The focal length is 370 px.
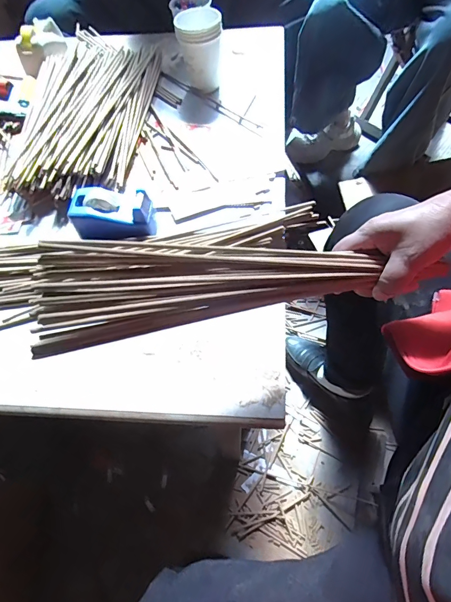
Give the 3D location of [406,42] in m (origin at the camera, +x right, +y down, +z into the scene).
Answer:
(0.432, -0.613, 0.900)

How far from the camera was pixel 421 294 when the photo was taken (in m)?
0.431

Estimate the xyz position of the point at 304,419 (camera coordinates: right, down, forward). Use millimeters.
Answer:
(166, 251, 764)

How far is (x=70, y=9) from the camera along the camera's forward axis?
85.0 centimetres

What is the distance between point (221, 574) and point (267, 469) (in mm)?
428

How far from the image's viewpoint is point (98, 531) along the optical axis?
704mm

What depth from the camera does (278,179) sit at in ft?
1.714

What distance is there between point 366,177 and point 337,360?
40.1 centimetres

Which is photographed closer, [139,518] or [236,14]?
[139,518]

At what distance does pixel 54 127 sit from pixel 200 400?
47.5 centimetres

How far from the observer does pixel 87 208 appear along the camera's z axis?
0.456m

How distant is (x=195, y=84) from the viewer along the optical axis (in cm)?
65.3

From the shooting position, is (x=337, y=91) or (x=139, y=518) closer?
(x=139, y=518)

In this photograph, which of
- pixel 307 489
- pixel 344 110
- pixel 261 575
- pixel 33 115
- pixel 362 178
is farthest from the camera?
pixel 344 110

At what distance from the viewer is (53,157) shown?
0.524 metres

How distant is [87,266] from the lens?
46.1 centimetres

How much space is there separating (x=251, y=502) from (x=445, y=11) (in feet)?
3.047

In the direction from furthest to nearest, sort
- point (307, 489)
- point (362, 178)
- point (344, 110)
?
point (344, 110) > point (362, 178) > point (307, 489)

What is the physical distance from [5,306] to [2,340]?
0.148 ft

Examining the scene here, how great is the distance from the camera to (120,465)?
2.450 ft

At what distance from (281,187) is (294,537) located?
609 millimetres

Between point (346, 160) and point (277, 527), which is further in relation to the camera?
point (346, 160)

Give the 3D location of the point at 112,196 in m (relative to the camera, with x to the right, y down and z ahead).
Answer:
(-0.143, -0.132, 0.472)
